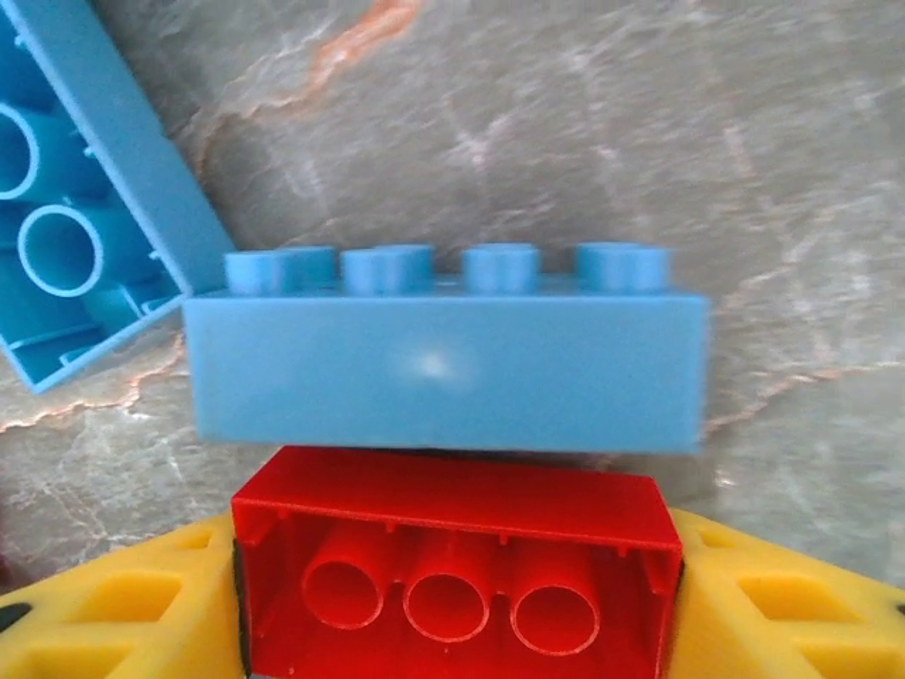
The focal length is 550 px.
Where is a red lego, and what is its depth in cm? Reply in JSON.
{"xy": [400, 566], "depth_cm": 8.2}
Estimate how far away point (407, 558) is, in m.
0.083
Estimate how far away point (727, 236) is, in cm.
9.0
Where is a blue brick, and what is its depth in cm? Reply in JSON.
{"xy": [382, 352], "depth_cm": 6.7}
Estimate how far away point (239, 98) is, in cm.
9.4
